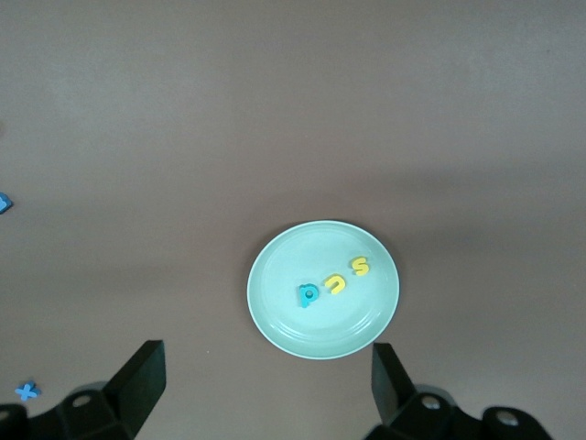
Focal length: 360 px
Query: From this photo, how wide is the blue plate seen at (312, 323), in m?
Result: 0.198 meters
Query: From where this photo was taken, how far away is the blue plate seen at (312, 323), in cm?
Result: 49.4 centimeters
